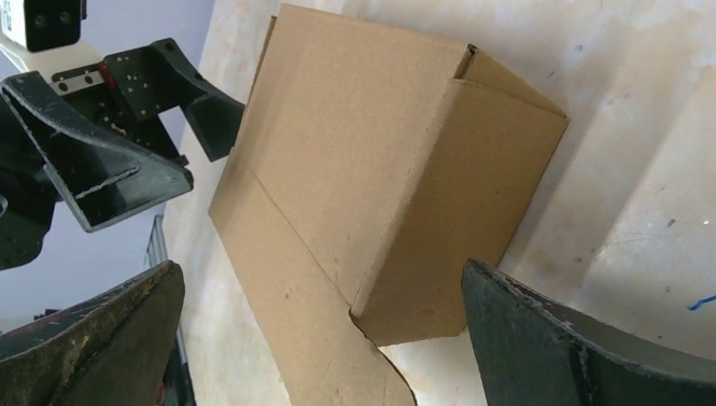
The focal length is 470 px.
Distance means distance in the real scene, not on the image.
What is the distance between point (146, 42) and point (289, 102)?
0.542m

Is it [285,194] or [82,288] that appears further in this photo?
[82,288]

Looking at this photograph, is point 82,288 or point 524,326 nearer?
point 524,326

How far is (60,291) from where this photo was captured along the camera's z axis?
787 mm

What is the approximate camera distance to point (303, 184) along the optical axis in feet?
0.665

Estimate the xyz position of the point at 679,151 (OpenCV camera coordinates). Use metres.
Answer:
(0.088, -0.014, 0.130)

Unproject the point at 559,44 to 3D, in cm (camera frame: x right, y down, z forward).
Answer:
(7.1, -5.6, 16.8)

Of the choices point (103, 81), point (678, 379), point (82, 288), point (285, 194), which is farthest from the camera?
point (82, 288)

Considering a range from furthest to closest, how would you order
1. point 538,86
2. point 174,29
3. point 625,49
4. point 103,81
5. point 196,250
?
point 174,29, point 196,250, point 103,81, point 538,86, point 625,49

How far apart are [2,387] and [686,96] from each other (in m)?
0.166

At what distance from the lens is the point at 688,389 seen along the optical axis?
58 mm

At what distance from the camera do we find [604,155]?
0.486ft

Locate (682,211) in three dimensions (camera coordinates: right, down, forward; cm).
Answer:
(8.7, 0.2, 12.8)

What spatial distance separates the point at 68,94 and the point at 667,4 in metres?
0.320

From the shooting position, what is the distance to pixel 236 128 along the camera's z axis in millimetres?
343

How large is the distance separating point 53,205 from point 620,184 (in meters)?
0.405

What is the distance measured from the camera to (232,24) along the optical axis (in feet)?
1.811

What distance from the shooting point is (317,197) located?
19.1 cm

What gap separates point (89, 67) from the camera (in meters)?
0.318

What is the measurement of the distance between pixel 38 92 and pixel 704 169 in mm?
312

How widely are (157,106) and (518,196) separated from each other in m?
0.281

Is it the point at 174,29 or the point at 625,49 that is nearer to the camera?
the point at 625,49

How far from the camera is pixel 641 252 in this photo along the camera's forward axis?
13.5 cm
